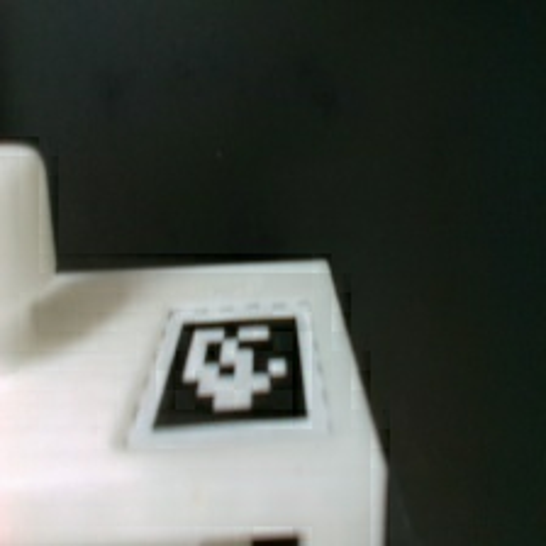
How far does the spot at (x=225, y=186) lie from the point of view of this shot? -> 12.4 centimetres
What is the depth value of the spot at (x=191, y=247)? -> 12.7 centimetres
Tell me how far it is between the spot at (x=396, y=179) and the spot at (x=288, y=210). -> 3.6 centimetres
the depth at the spot at (x=396, y=179)? -> 12.6 centimetres
